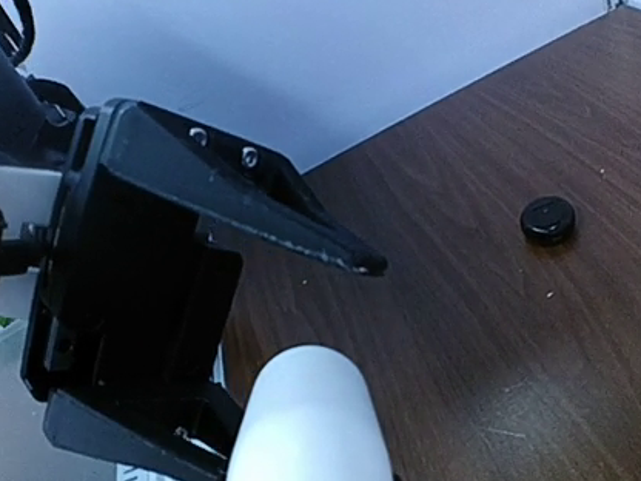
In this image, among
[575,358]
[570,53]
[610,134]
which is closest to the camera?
[575,358]

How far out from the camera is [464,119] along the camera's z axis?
61.9 cm

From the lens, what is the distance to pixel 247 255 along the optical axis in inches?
24.38

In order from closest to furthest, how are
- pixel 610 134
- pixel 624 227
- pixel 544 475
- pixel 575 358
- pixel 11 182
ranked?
pixel 11 182 → pixel 544 475 → pixel 575 358 → pixel 624 227 → pixel 610 134

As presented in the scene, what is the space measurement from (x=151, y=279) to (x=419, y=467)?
0.840 feet

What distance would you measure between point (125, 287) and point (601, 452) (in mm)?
296

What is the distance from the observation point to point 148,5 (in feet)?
1.908

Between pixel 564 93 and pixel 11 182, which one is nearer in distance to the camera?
pixel 11 182

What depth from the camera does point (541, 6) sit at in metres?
0.693

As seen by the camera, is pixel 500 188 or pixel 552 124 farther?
pixel 552 124

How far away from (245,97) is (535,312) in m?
0.470

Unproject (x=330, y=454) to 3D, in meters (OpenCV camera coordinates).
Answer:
(0.002, 0.032, 0.073)

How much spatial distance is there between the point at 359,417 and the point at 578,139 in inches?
20.00

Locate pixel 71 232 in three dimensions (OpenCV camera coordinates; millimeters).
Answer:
(-74, -2, 144)

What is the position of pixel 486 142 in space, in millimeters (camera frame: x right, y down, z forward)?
(188, -109, 565)

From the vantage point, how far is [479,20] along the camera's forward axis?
2.252ft

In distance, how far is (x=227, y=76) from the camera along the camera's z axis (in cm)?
65.8

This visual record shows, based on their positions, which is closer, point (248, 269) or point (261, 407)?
point (261, 407)

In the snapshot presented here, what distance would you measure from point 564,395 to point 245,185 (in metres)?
0.296

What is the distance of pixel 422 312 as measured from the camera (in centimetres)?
43.8

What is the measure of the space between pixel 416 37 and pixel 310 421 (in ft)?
2.272

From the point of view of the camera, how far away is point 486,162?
53.8 cm

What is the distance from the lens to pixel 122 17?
1.910ft
